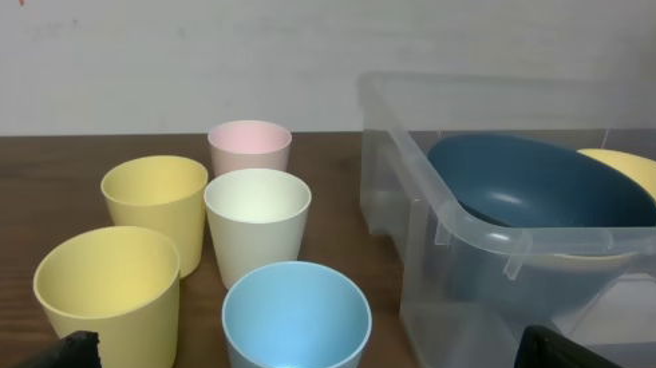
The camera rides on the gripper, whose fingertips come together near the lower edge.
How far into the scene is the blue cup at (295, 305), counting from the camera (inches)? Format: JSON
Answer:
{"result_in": 10.4}
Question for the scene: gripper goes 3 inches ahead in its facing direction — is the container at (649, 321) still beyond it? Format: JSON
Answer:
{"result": true}
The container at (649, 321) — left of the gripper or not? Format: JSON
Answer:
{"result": false}
